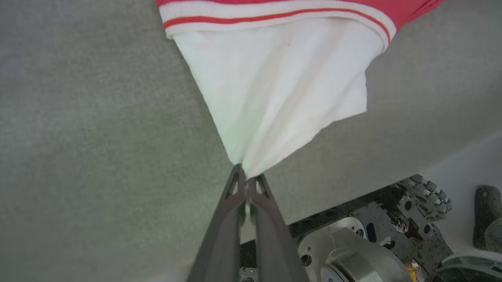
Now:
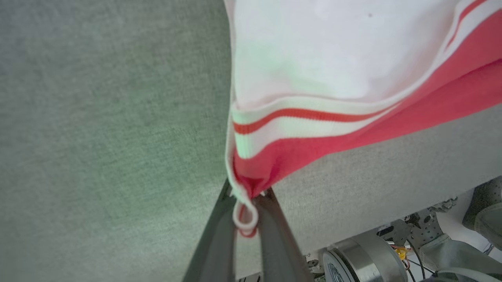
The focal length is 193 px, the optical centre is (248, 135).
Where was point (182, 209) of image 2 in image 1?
[155, 134]
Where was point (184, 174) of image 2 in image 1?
[156, 97]
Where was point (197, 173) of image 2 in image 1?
[168, 96]
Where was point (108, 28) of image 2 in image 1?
out of view
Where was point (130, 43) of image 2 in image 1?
out of view
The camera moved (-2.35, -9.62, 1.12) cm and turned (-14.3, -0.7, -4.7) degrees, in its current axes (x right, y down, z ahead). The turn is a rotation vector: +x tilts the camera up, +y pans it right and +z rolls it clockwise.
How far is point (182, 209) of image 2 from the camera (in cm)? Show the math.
Match in image 1: (155, 134)
Lens distortion: small
With the camera's turn undone = (155, 134) rotated by (14.3, 0.7, 4.7) degrees = (157, 77)
Shift in y = 77 − 209 = -132 px
Pixels from centre = 77 − 135 = -58 px
Depth = (focal length × move down − pixels from centre × move ahead) ÷ shift = (193 × (-9.62) − (-58) × 1.12) ÷ (-132) = (-1856.66 − (-64.96)) ÷ (-132) = -1791.7 ÷ (-132) = 13.6 cm
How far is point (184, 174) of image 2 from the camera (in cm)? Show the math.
Match in image 1: (156, 97)
Lens distortion: small
With the camera's turn undone = (156, 97) rotated by (14.3, 0.7, 4.7) degrees = (156, 35)
Shift in y = 35 − 174 = -139 px
Pixels from centre = 35 − 135 = -100 px
Depth = (focal length × move down − pixels from centre × move ahead) ÷ shift = (193 × (-9.62) − (-100) × 1.12) ÷ (-139) = (-1856.66 − (-112)) ÷ (-139) = -1744.66 ÷ (-139) = 12.6 cm
